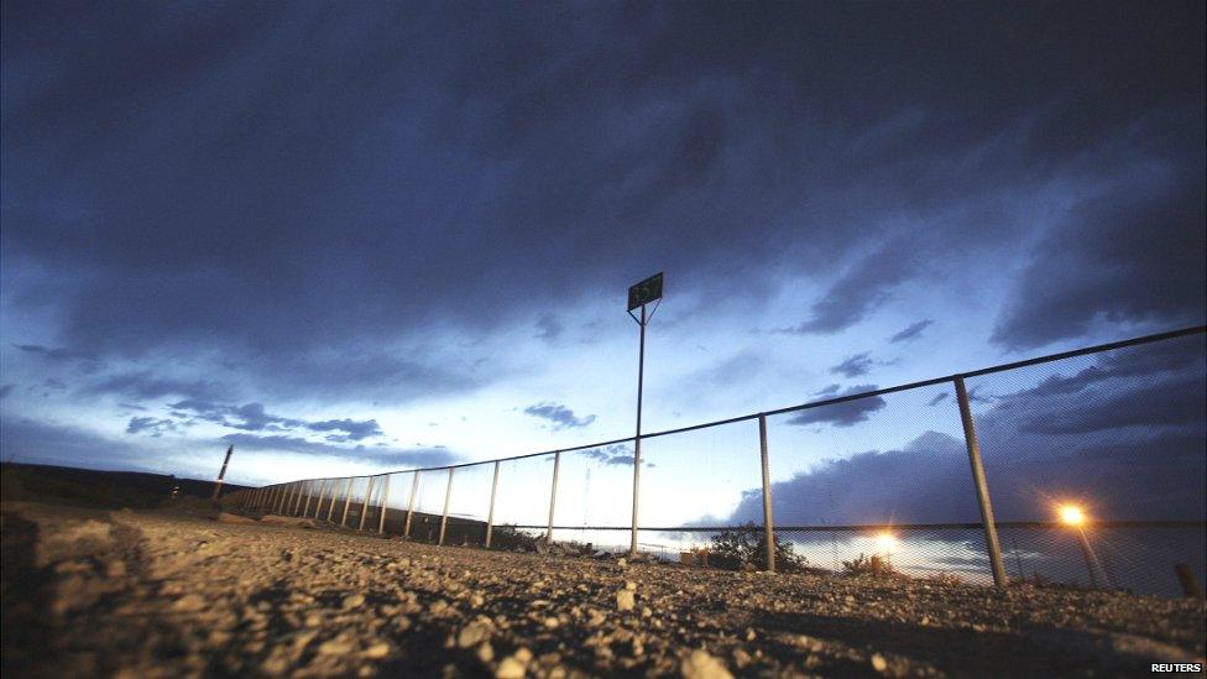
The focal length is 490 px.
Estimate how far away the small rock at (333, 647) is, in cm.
192.9
